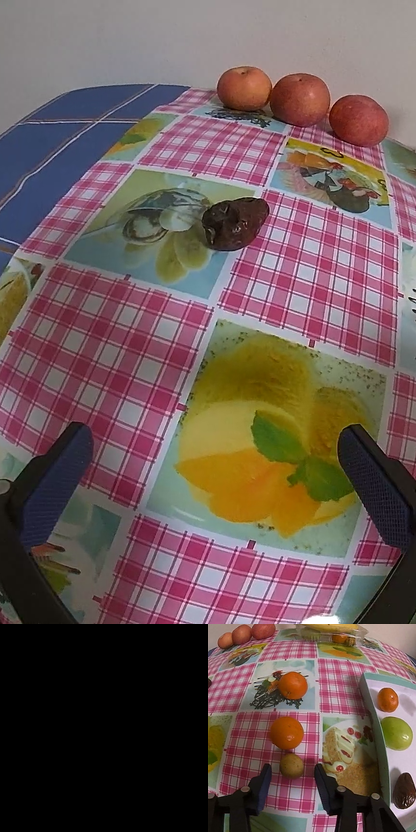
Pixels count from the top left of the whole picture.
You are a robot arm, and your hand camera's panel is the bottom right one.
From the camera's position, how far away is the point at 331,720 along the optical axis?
0.513 feet

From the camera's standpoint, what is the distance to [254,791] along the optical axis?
67 millimetres

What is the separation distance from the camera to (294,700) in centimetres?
16.9

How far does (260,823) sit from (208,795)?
0.08 m

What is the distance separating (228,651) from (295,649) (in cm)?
24.6

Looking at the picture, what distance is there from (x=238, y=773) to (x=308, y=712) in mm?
121

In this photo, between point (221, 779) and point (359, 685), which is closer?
point (221, 779)

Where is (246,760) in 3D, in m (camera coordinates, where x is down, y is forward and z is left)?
(0.041, 0.128, 0.081)

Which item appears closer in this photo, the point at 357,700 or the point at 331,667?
the point at 357,700

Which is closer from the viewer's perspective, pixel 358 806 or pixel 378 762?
pixel 358 806

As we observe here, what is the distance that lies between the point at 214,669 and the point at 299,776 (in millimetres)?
344

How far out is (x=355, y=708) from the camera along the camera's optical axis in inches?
6.56

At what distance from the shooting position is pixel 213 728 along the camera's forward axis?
0.14m

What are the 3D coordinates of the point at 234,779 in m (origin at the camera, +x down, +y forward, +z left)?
(0.064, 0.116, 0.095)

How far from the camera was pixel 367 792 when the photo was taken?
0.389 ft

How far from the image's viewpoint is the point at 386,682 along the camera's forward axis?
0.566 ft

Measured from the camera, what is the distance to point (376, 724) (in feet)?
0.43
